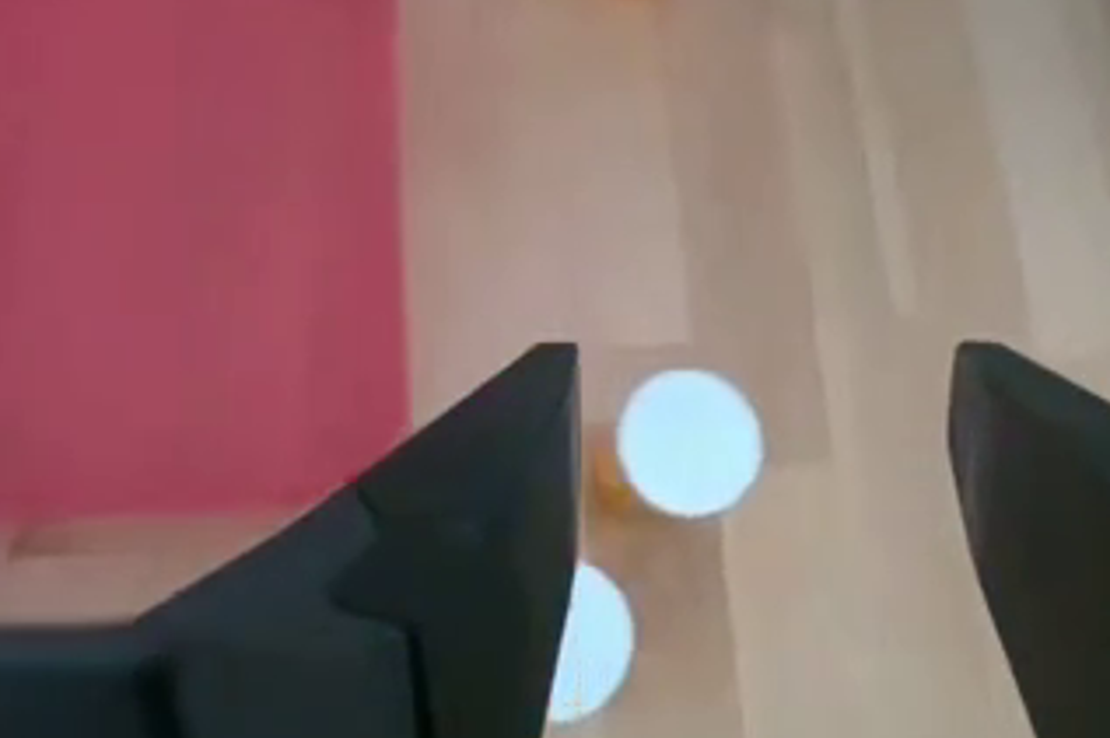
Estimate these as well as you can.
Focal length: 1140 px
Can you estimate how wide the white cap at column 688, row 438 actually is? Measured across, the white cap at column 688, row 438 comes to 0.046 m.
